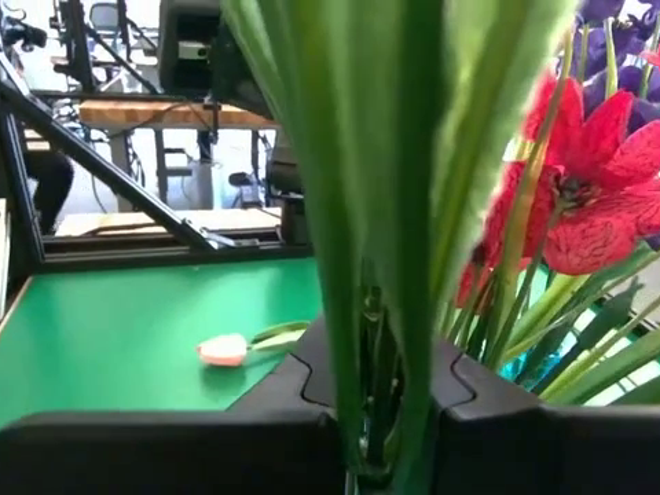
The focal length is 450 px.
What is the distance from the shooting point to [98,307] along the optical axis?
527mm

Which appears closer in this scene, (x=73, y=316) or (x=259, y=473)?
(x=259, y=473)

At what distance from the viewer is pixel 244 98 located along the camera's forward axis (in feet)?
0.925

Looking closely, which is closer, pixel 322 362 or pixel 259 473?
pixel 259 473

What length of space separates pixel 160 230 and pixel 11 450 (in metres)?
0.678

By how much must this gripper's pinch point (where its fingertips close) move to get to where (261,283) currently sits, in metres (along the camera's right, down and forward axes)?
(-0.101, 0.031, 0.491)

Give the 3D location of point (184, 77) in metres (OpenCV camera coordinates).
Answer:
(-0.090, -0.106, 0.275)

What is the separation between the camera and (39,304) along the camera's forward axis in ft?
1.718

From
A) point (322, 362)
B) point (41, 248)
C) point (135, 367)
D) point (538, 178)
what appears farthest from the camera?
point (41, 248)

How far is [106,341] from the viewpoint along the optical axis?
47.4cm

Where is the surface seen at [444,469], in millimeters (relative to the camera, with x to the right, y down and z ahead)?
(16, 30, 60)

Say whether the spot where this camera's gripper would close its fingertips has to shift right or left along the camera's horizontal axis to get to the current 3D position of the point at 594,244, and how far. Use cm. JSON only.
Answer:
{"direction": "right", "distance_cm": 5.8}

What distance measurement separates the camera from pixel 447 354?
0.248ft

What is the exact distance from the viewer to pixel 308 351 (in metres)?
0.076

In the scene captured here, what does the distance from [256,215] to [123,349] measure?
13.50 inches

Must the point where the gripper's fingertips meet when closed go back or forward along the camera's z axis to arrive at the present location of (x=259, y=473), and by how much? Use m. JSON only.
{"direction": "back", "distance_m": 0.075}

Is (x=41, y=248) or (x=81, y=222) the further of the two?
(x=81, y=222)

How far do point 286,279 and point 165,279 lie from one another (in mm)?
160

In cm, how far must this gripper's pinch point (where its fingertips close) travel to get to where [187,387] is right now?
36.9

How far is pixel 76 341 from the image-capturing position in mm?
470

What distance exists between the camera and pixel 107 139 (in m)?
1.495

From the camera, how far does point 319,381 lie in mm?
65

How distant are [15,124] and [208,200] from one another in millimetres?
2035

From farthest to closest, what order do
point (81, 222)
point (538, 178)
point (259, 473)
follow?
point (81, 222)
point (538, 178)
point (259, 473)

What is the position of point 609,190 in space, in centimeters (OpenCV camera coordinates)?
(7.2, -1.5, 11.4)

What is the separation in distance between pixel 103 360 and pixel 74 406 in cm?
6.0

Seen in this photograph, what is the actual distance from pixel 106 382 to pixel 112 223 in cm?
33.9
